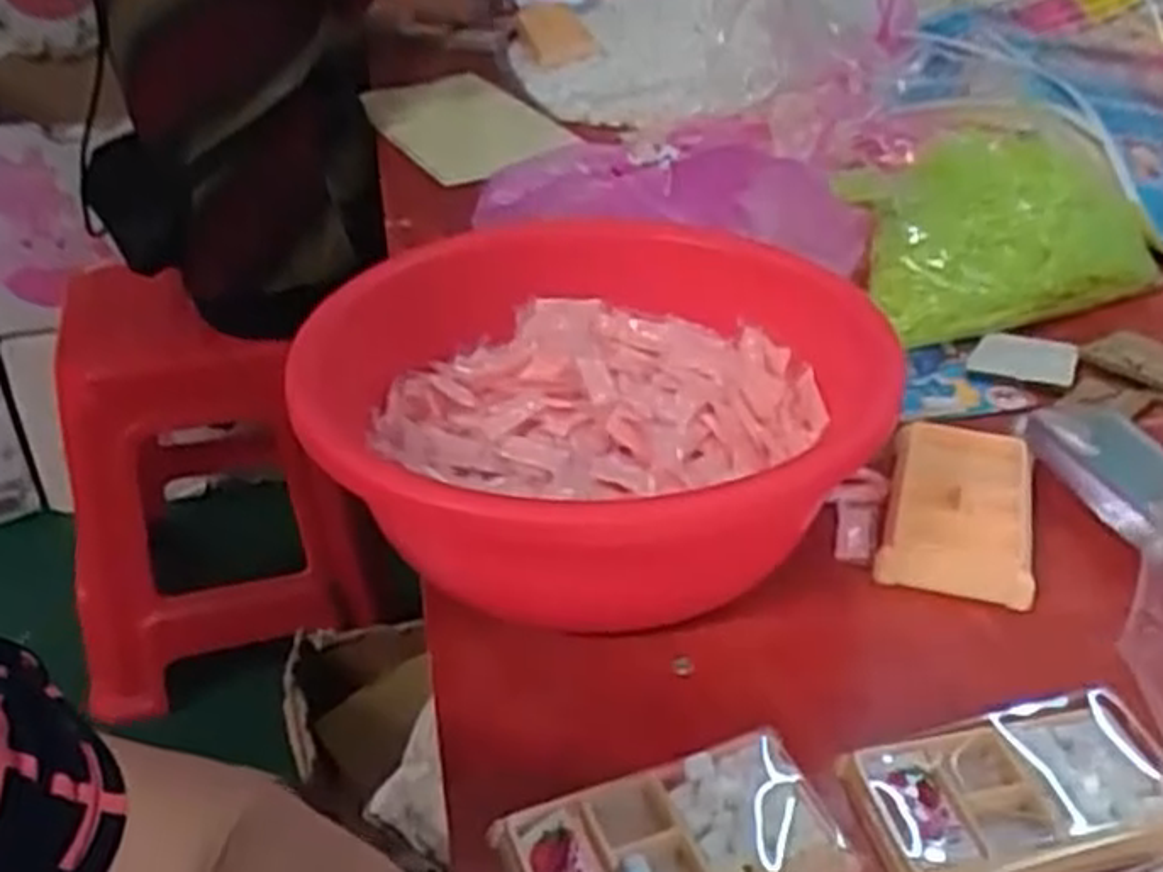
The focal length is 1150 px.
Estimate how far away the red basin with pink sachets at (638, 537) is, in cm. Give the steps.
Edge pixels: (289, 417), (899, 417)
Real span ≈ 34.4 cm
Apparent span = 899 - 289 = 610 px
Distance from the camera = focal length × real span / apparent span = 1150 × 34.4 / 610 = 64.9 cm
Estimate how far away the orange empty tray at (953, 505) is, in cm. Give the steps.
Edge pixels: (953, 426), (953, 596)
Real span ≈ 9.9 cm
Apparent span = 596 - 426 = 170 px
Distance from the camera = focal length × real span / apparent span = 1150 × 9.9 / 170 = 67.0 cm
